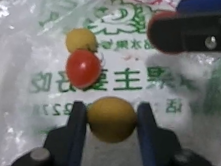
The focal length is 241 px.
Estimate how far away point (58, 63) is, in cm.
20.7
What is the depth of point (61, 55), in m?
0.212
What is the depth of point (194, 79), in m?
0.183
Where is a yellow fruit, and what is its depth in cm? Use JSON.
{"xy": [112, 118], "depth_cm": 11.1}
